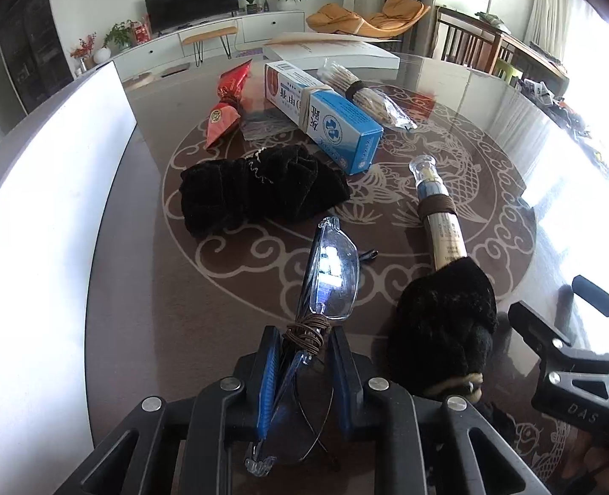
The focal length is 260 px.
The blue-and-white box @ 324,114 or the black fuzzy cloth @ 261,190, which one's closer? the black fuzzy cloth
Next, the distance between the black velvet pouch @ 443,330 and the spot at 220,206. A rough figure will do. I'd say 13 centimeters.
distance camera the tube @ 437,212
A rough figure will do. It's 15 centimeters away.
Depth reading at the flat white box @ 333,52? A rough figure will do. I'd say 33 centimeters.
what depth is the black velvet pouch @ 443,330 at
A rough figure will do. Approximately 9 centimeters.
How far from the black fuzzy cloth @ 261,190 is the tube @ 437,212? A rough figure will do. Approximately 11 centimeters.
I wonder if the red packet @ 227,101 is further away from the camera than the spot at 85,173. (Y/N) Y
